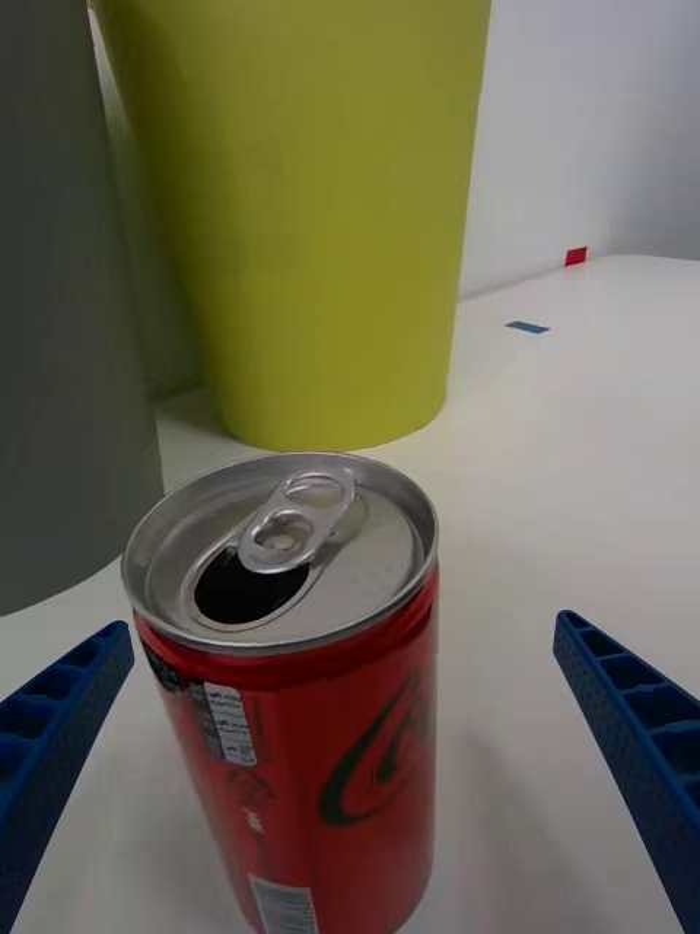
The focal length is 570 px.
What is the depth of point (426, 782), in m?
0.114
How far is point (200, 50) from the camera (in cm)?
22.7
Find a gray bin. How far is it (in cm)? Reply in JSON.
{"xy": [60, 305], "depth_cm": 20.8}
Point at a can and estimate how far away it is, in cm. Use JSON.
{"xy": [293, 686], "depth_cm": 7.9}
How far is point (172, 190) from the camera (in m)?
0.275
